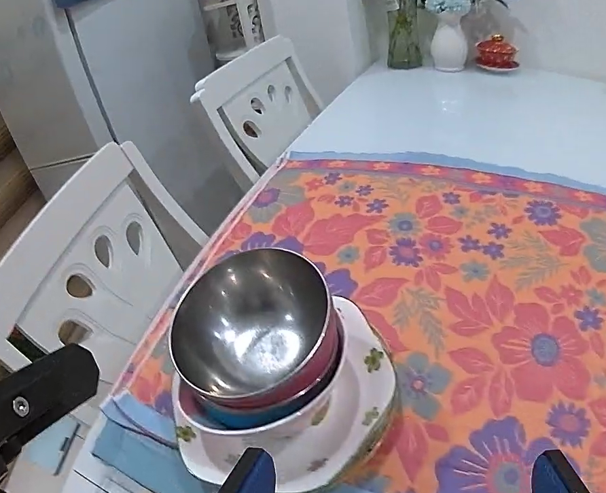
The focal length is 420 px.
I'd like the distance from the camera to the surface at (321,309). I'd estimate 10.7 in.
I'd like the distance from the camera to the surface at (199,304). I'd estimate 12.1 in.
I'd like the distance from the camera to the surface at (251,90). I'd estimate 32.2 in.
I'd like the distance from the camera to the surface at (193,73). I'd estimate 49.7 in.
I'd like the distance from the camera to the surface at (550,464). I'd estimate 3.3 in.
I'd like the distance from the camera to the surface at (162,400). I'd estimate 15.3 in.
